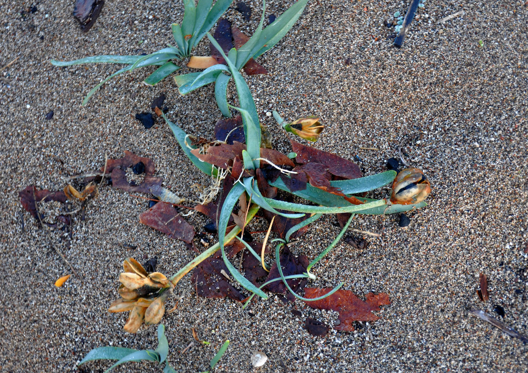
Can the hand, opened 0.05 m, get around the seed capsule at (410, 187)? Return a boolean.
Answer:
True
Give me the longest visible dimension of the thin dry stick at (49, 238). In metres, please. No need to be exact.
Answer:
About 0.08 m.
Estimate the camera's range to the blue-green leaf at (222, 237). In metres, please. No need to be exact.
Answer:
About 0.31 m.
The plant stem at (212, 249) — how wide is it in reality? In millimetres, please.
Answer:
About 5 mm.
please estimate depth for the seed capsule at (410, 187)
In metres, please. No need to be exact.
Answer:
About 0.29 m.
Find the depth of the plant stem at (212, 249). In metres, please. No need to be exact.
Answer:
About 0.33 m.
